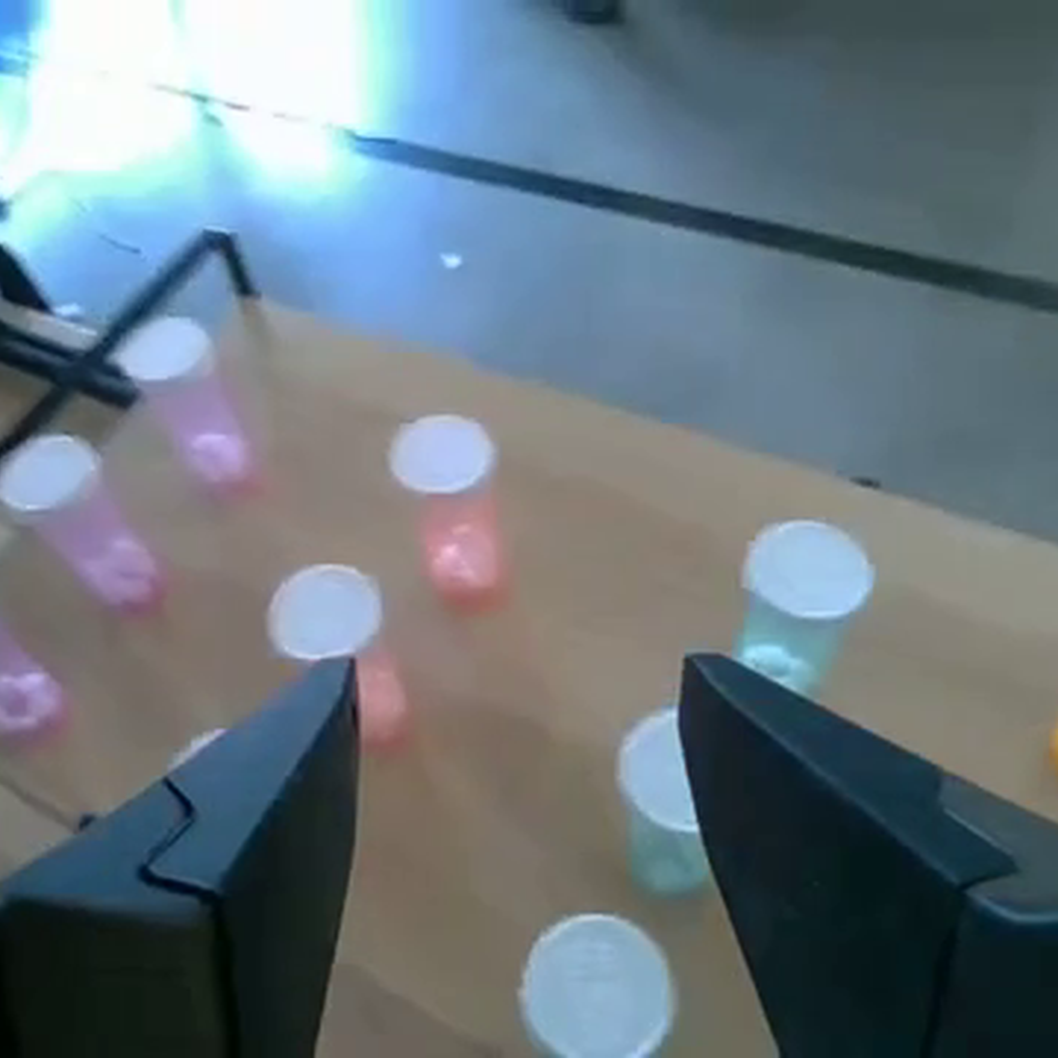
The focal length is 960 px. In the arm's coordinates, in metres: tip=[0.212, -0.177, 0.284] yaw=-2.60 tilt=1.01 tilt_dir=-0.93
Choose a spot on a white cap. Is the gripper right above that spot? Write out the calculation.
White cap: pixel (598, 985)
Spot straight below the gripper: (577, 913)
Gap right in the picture ≈ 0.003 m
Gap up in the picture ≈ -0.012 m
Picture right, in the arm's axes = (cos(yaw), sin(yaw)) = (cos(-2.60), sin(-2.60)) = (-0.857, -0.516)
Picture up, in the arm's axes = (-sin(yaw), cos(yaw)) = (0.516, -0.857)
Move = gap right · picture right + gap up · picture up = 0.003 · (-0.857, -0.516) + (-0.012) · (0.516, -0.857) = (-0.009, 0.009) m
New position = tip + move = (0.212, -0.177) + (-0.009, 0.009) = (0.203, -0.168) m
Distance to move = √((-0.009)² + 0.009²) = 0.013 m
Lined up (within 0.02 m)? 0.013 < 0.02, so yes
